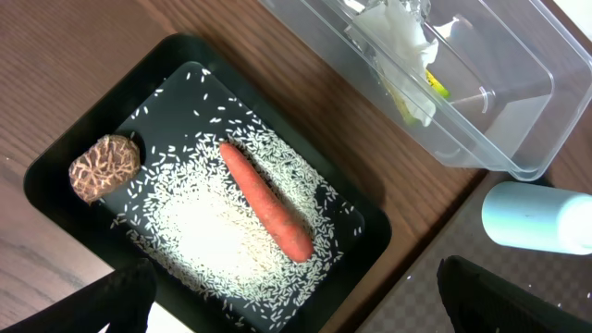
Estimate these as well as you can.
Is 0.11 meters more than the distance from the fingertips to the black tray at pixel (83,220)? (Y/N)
N.

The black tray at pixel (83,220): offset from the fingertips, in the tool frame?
0.189 meters left; 0.087 meters down; 0.145 meters forward.

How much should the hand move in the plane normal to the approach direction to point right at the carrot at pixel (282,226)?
0.013 meters left; 0.098 meters down.

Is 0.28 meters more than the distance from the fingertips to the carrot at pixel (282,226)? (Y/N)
Y.

